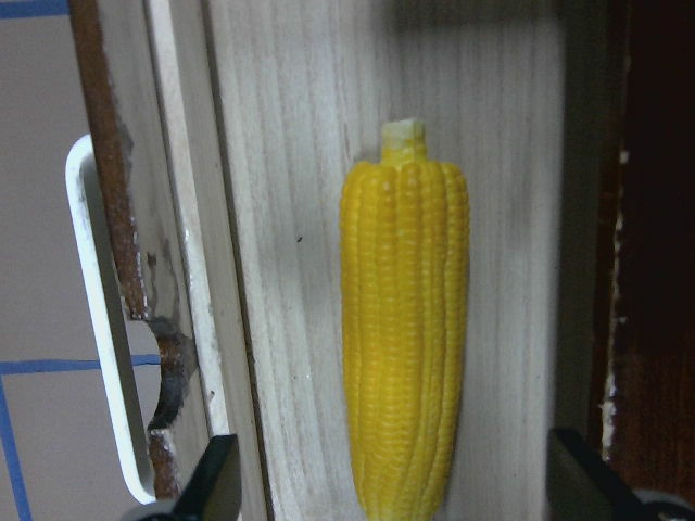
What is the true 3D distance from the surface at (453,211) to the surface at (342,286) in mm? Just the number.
56

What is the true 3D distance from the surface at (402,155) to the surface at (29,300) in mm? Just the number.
302

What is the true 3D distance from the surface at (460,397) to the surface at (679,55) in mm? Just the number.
164

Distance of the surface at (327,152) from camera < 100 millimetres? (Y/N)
N

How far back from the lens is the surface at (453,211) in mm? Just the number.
201

